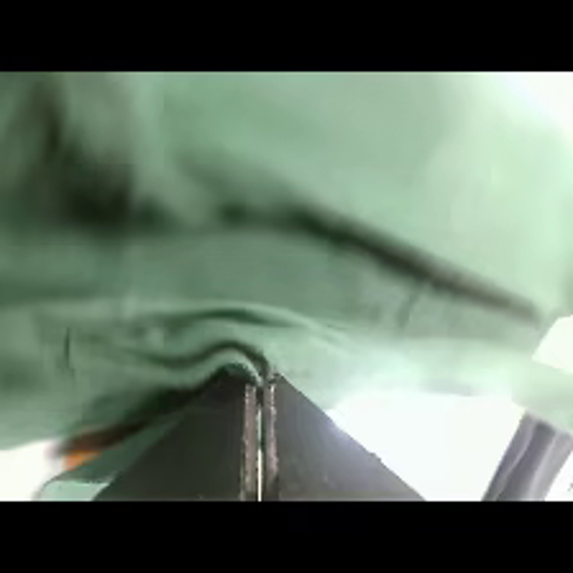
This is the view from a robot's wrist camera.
From where the picture was taken, the surface at (34, 469) is about 25.7 centimeters away.
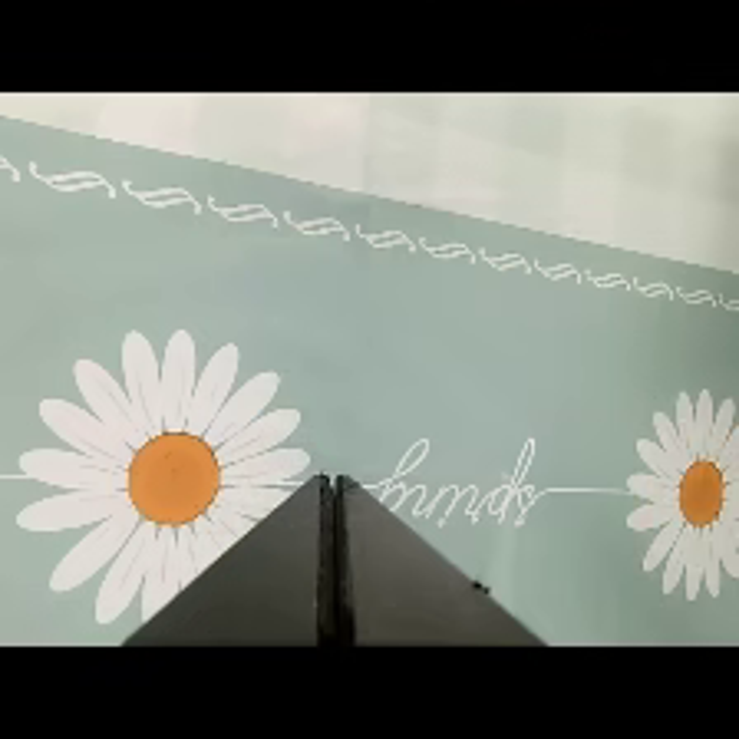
From where the picture was taken, the surface at (453, 529) is about 39.0 centimeters away.
